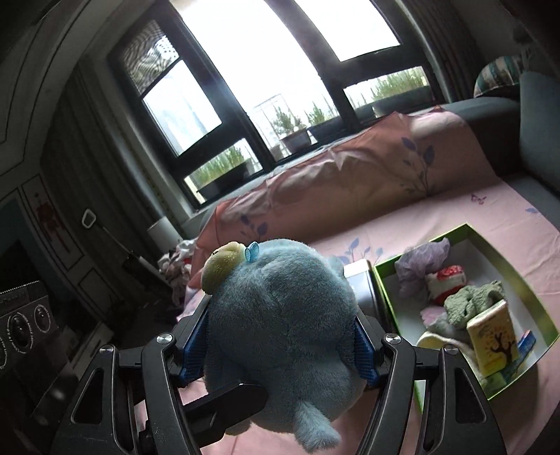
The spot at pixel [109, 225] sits 1478 mm from the camera.
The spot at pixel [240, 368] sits 85 mm from the camera.
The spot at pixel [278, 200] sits 685 mm from the camera.
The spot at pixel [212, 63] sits 950 mm from the camera.
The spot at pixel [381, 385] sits 59 mm from the camera.
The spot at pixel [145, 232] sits 1437 mm from the camera.
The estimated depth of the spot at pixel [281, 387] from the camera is 77 mm.
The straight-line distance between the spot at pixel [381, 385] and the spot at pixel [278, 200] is 652 mm.
